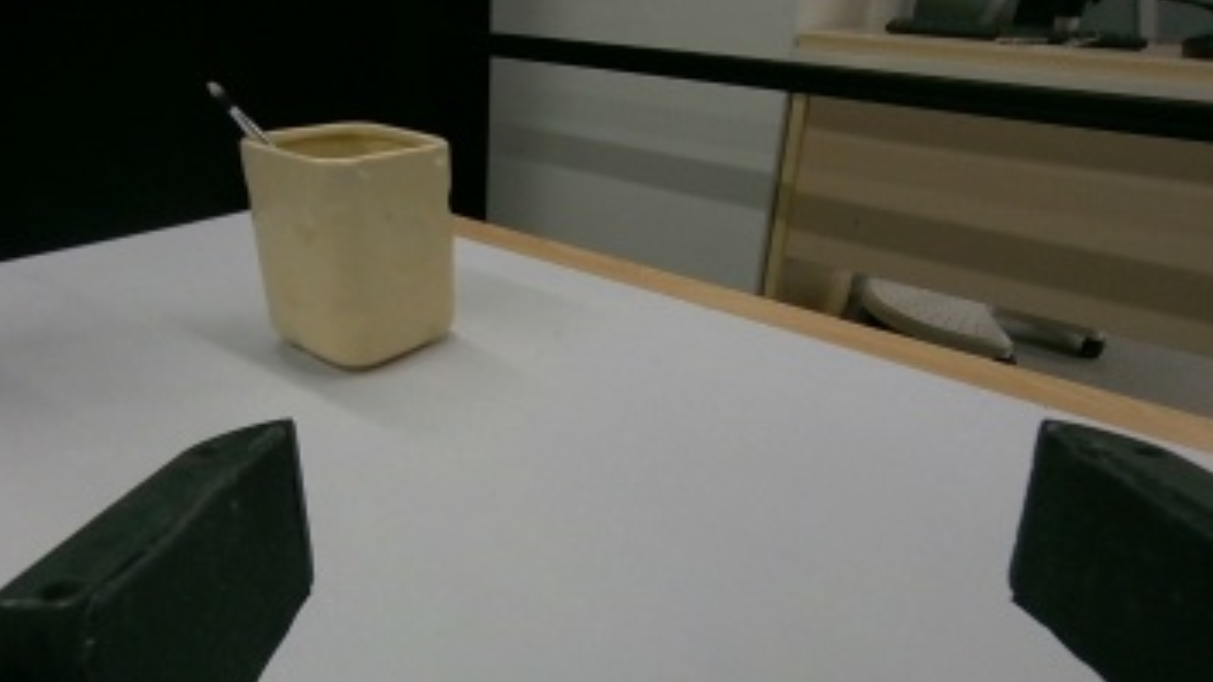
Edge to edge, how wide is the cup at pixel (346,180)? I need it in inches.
3.8 in
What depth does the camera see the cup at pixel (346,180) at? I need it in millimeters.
338 mm
